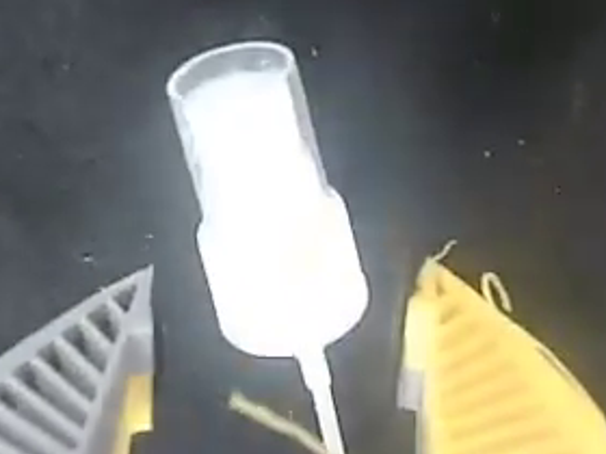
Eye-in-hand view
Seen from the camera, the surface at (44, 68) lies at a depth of 13.6cm.
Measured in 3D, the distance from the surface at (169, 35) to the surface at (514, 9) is 5.0cm.
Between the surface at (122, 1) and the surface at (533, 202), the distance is 7.5cm.
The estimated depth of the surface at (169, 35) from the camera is 13.6cm.
